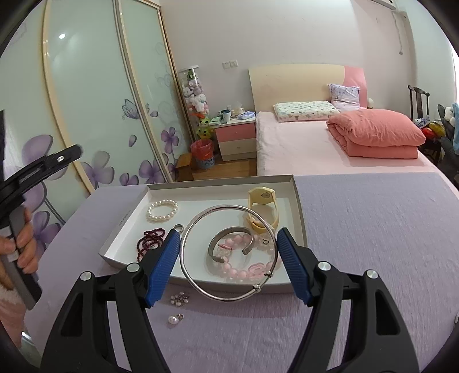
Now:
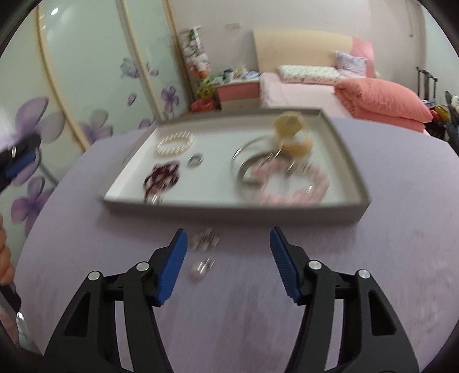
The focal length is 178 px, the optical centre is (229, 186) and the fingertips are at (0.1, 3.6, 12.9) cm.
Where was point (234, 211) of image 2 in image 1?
[201, 282]
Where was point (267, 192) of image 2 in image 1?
[228, 266]
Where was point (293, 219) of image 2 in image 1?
[245, 290]
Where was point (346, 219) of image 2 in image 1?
[289, 291]
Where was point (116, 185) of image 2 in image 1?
[114, 244]
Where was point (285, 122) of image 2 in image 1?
[258, 195]
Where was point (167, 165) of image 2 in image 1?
[156, 230]
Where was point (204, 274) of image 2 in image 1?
[177, 322]
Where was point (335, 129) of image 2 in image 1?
[300, 199]
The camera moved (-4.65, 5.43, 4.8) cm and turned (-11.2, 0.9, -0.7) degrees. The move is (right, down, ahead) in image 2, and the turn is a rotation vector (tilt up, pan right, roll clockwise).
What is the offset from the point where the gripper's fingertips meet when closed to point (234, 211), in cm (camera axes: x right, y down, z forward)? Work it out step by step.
In image 1: (201, 282)
Lens distortion: too large to triangulate
Depth by eye ≈ 15.4 cm
Right of the camera = (x - centre x) × depth / focal length = (234 - 229) × 15.4 / 178 = 0.4 cm
Down from the camera = (y - centre y) × depth / focal length = (211 - 186) × 15.4 / 178 = 2.2 cm
Offset = (right, down, depth) - fingertips = (0.4, 2.2, 15.4) - (0.1, 3.6, 12.9) = (0.3, -1.4, 2.5) cm
Between the fingers? no
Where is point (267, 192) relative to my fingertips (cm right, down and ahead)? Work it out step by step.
In image 1: (228, 266)
Lens distortion: small
Without the rotation = (228, 266) rotated by (11.2, -0.9, 0.7) degrees = (225, 227)
Parallax in x = 225 - 267 = -42 px
Pixels from centre = 225 - 229 = -4 px
Depth = (focal length × move right - pixels from centre × move ahead) / parallax = (178 × (-4.65) - (-4) × 4.8) / (-42) = (-827.7 - (-19.2)) / (-42) = -808.5 / (-42) = 19.2 cm
Right of the camera = (x - centre x) × depth / focal length = (267 - 229) × 19.2 / 178 = 4.1 cm
Down from the camera = (y - centre y) × depth / focal length = (192 - 186) × 19.2 / 178 = 0.6 cm
Offset = (right, down, depth) - fingertips = (4.1, 0.6, 19.2) - (0.1, 3.6, 12.9) = (4.0, -3.0, 6.3) cm
Between the fingers? no
